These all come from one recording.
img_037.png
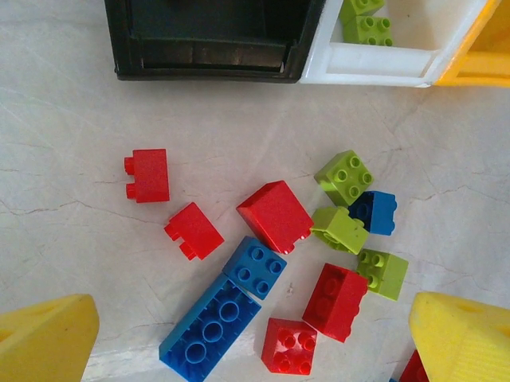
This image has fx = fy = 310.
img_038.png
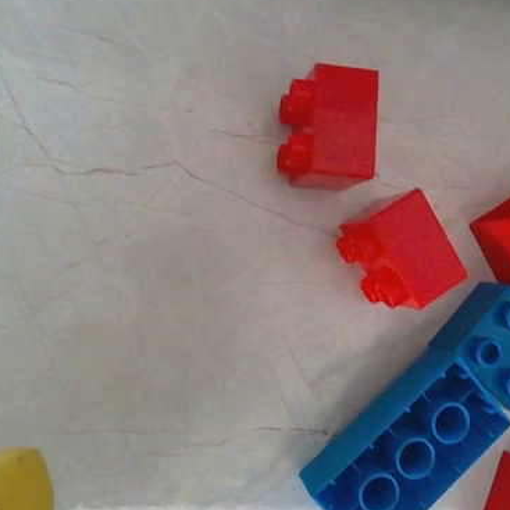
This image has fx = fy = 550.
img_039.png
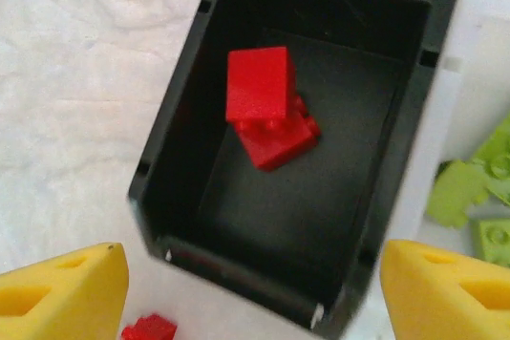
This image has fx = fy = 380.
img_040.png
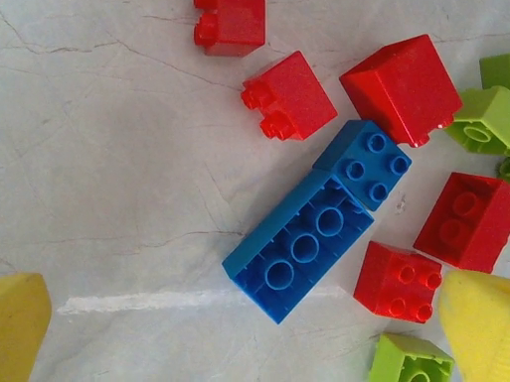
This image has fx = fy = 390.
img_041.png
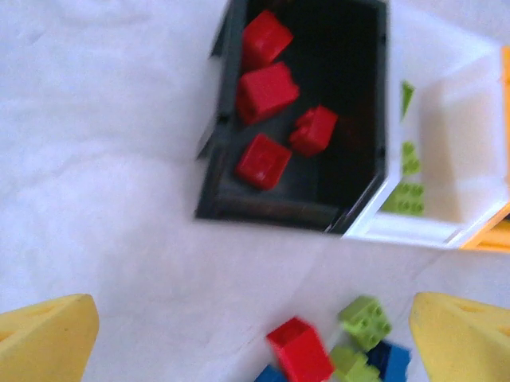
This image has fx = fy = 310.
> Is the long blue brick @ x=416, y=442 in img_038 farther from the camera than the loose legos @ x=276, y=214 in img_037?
No
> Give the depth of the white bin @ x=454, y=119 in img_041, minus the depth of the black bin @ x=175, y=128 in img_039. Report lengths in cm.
10.0cm
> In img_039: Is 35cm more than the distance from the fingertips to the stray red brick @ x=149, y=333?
Yes
